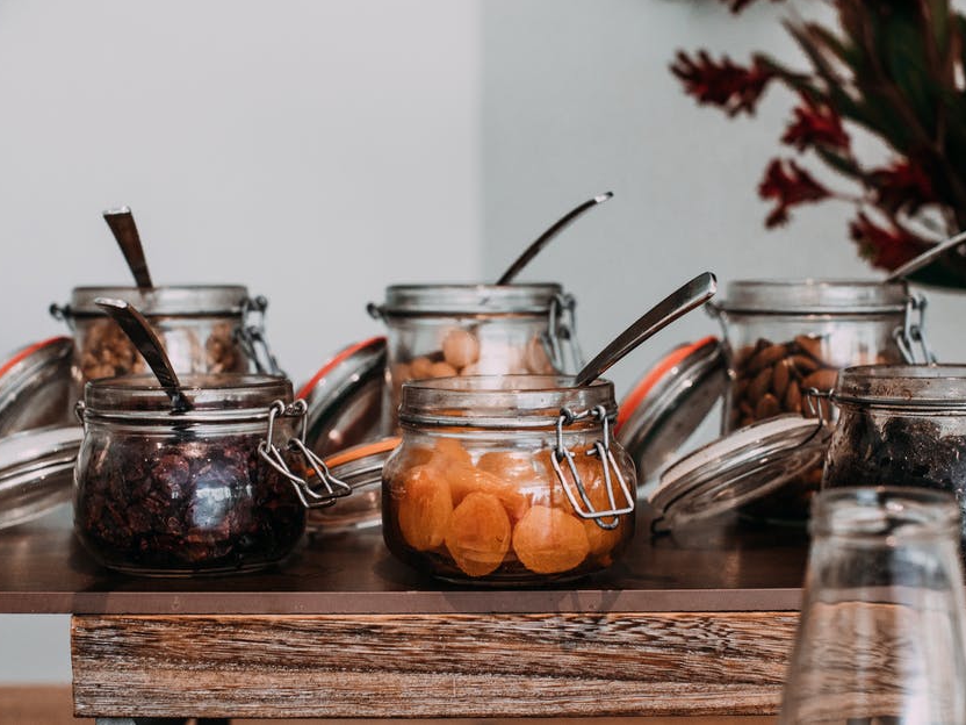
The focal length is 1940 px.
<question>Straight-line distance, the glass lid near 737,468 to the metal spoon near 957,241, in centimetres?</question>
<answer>17.2</answer>
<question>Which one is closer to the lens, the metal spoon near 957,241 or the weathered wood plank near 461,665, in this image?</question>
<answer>weathered wood plank</answer>
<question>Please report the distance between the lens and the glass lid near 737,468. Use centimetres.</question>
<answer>93.2</answer>
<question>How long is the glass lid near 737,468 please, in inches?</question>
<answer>3.6</answer>
